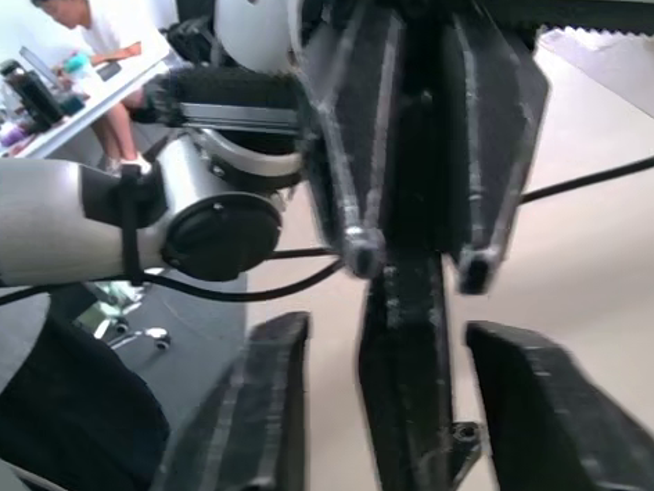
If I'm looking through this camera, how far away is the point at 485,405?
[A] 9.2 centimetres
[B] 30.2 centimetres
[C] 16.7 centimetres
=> A
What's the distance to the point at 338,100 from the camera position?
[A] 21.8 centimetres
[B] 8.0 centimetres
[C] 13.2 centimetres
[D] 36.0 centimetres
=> B
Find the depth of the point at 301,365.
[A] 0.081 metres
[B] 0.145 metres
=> A
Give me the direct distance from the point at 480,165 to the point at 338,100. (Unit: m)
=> 0.023 metres.
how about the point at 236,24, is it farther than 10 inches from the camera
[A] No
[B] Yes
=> A
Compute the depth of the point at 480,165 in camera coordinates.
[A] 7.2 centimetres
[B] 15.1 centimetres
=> A
